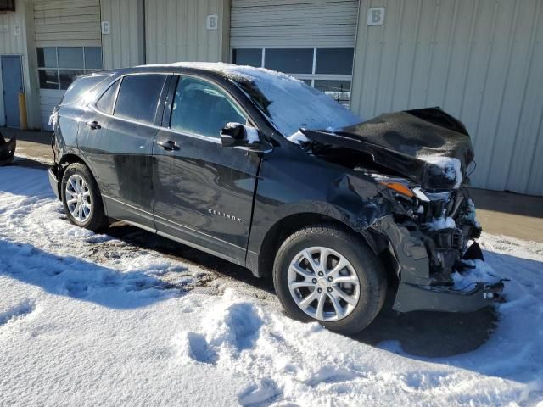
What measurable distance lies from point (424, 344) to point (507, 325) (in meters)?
0.80

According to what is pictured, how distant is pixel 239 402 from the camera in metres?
2.21

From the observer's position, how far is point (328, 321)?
2900 mm

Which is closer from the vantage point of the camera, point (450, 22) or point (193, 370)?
point (193, 370)

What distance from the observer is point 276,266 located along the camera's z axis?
307 cm

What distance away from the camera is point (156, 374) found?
7.77 feet

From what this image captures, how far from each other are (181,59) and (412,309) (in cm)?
954

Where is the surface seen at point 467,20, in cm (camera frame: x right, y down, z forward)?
(339, -317, 726)

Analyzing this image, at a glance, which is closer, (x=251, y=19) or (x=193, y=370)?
(x=193, y=370)

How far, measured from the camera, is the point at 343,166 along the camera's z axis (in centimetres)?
285

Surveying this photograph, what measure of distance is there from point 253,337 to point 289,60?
7.69 metres

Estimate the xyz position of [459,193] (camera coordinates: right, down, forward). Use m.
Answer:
(1.40, -0.07, 3.12)

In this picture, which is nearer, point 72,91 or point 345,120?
point 345,120

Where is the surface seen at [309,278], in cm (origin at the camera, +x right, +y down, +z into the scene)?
(26, 53, 293)

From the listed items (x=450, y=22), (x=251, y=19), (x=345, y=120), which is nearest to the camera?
(x=345, y=120)

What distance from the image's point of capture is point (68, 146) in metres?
4.58

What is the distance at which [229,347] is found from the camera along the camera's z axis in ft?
8.68

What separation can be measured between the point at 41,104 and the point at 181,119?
13085 mm

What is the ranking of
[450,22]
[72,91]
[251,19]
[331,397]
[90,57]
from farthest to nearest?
[90,57] → [251,19] → [450,22] → [72,91] → [331,397]

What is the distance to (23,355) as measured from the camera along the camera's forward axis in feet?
8.03

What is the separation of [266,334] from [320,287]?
1.58 feet

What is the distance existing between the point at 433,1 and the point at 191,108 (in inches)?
232

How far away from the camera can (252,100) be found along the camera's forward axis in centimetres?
333
